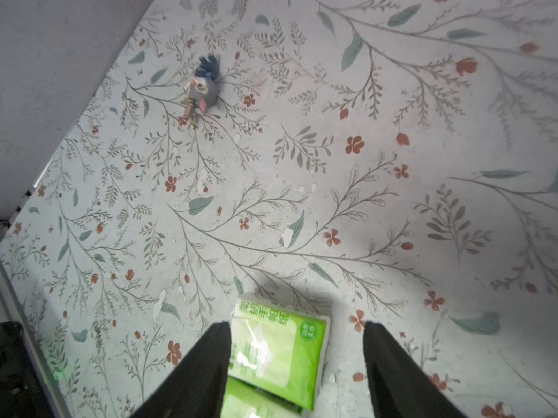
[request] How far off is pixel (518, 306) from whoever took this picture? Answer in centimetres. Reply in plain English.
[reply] Pixel (518, 306) lies at roughly 14.1 cm from the camera.
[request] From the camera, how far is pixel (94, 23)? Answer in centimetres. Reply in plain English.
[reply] The distance between the lens and pixel (94, 23) is 41.3 cm.
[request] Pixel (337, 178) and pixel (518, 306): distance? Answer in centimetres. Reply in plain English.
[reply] The actual distance between pixel (337, 178) and pixel (518, 306) is close to 14.7 cm.
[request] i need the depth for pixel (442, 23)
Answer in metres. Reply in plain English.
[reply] The distance from the camera to pixel (442, 23) is 0.193 m.
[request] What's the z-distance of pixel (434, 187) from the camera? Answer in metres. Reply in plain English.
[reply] Along the camera's viewing axis, pixel (434, 187) is 0.173 m out.
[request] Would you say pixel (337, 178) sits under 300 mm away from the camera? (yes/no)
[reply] Yes
